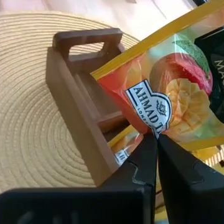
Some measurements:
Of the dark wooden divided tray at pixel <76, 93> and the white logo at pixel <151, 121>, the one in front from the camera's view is the white logo.
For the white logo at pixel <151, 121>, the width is 1.9 cm.
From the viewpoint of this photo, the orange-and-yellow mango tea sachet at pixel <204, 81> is 11.0 cm away.
